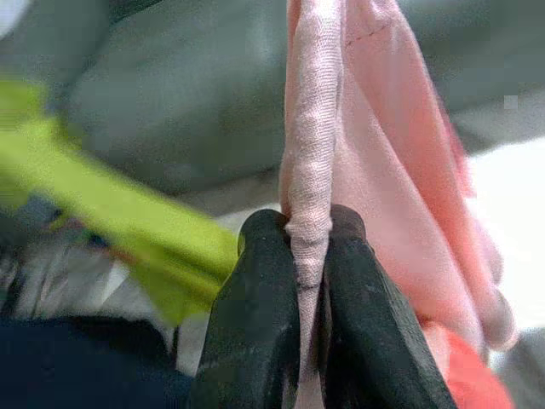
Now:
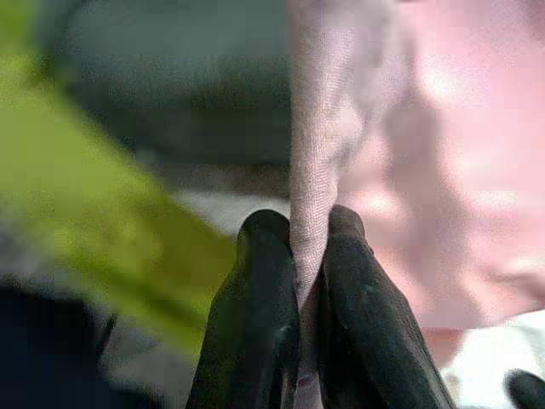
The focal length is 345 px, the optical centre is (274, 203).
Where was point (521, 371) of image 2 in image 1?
out of view
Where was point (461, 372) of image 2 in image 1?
[510, 294]
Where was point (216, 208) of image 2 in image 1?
[239, 220]
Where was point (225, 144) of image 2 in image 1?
[229, 158]
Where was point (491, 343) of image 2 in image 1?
[531, 259]
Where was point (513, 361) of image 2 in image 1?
out of view
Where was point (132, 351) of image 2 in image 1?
hidden
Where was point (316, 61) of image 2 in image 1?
moved
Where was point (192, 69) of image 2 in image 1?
[182, 96]
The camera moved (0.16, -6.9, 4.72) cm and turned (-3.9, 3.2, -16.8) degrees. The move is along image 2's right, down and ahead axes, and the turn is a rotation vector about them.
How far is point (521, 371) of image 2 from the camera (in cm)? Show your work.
In image 1: out of view, so can't triangulate
Depth ≈ 61.0 cm
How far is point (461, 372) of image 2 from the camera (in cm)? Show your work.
In image 1: (510, 294)
Lens distortion: small
With the camera's turn undone = (510, 294) rotated by (3.9, -3.2, 16.8) degrees = (448, 325)
Disparity in y = 325 - 372 = -47 px
Pixels from centre = 325 - 203 = 122 px
Depth = (focal length * move down - pixels from centre * move ahead) / disparity = (345 * (-6.9) - 122 * 4.72) / (-47) = (-2380.5 - 575.84) / (-47) = -2956.34 / (-47) = 62.9 cm
